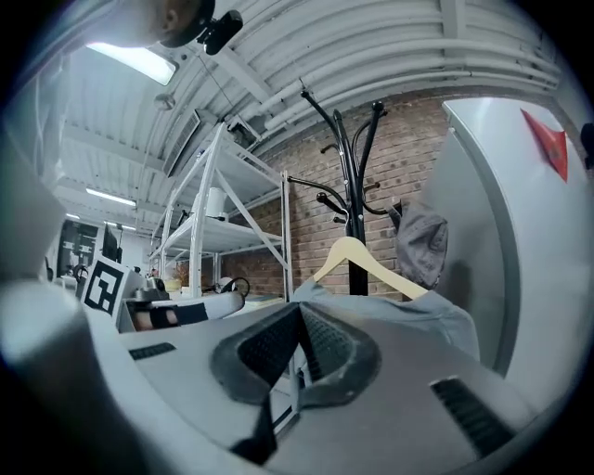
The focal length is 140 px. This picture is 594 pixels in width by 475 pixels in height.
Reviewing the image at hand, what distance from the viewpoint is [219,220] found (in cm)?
61.9

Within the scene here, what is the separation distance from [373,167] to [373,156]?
0.308 ft

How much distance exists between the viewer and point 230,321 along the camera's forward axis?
0.07 metres

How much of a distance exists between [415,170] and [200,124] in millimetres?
1923

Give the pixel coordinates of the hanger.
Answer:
(362, 260)

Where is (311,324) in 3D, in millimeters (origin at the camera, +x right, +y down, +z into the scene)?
(9, 63, 90)

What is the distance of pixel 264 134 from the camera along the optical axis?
1.20 m

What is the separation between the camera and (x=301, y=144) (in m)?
1.19

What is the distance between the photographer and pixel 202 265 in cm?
162.5

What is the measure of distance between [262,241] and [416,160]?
1.19 metres

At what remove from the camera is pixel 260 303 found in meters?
0.72

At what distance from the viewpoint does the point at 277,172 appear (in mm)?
1282

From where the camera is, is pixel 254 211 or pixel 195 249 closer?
pixel 195 249

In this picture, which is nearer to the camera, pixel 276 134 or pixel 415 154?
pixel 415 154

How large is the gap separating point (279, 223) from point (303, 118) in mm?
1125

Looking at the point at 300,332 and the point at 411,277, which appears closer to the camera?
the point at 300,332

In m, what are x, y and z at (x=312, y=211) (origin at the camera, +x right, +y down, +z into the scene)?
(0.095, -0.178, 1.003)

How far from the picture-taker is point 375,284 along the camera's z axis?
705 millimetres

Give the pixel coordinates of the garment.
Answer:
(408, 310)
